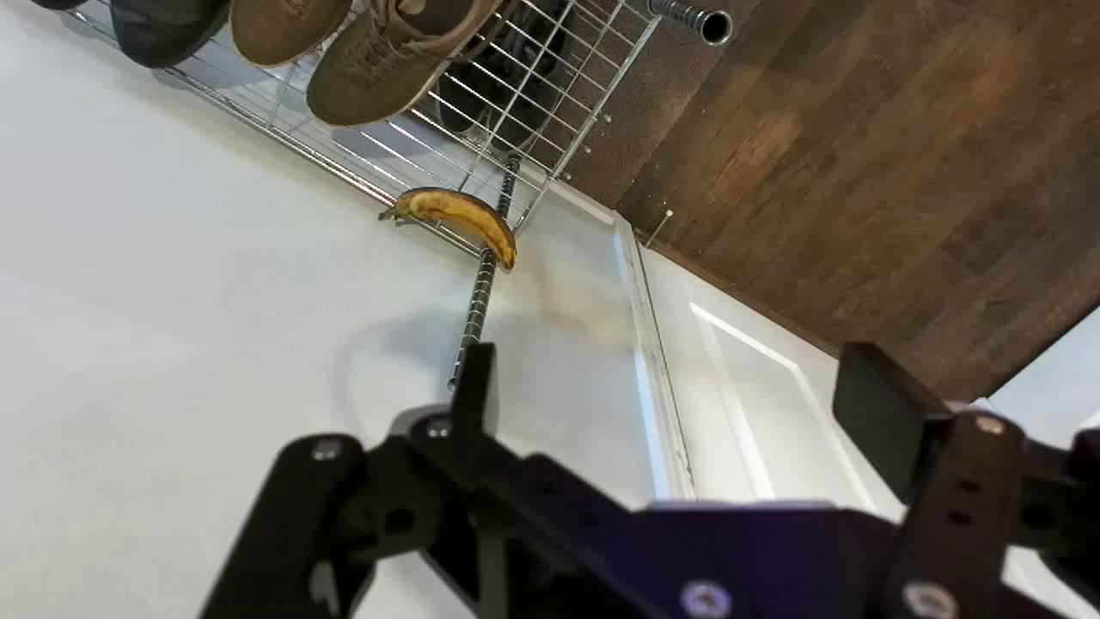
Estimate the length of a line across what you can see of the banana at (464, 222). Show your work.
Actual size ≈ 15.7 cm
Endpoints: (398, 196), (515, 242)
Size in pixels = √((515 − 398)² + (242 − 196)²) = 126 px
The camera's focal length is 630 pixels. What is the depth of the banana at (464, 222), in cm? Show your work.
Depth = focal length × actual size / size in pixels = 630 × 15.7 / 126 = 78.5 cm
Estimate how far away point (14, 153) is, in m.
0.589
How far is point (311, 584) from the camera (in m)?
0.080
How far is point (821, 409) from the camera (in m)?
1.272
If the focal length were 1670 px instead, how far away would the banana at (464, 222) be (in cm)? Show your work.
Depth = focal length × actual size / size in pixels = 1670 × 15.7 / 126 = 208.1 cm
